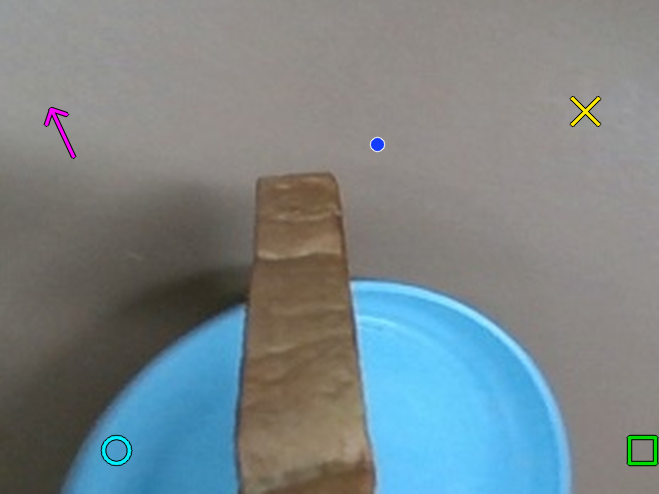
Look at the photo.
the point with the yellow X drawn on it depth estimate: 0.382 metres
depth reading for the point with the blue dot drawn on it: 0.351 metres
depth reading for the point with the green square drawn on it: 0.428 metres
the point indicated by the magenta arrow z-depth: 0.308 metres
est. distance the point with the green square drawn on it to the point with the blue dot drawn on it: 0.195 metres
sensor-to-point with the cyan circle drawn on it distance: 0.319 metres
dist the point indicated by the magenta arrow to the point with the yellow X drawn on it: 0.199 metres
